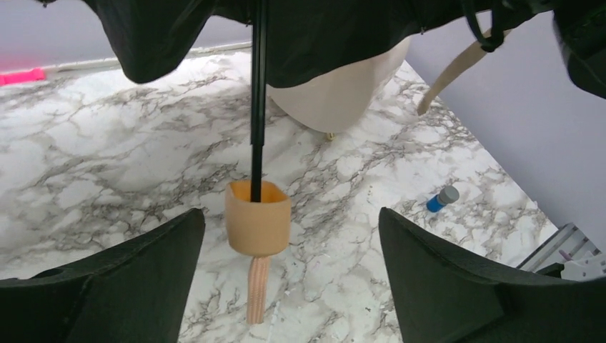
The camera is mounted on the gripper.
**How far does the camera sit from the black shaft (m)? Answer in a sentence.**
It's roughly 0.142 meters from the lens.

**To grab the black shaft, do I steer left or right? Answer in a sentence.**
For the black shaft, it's left.

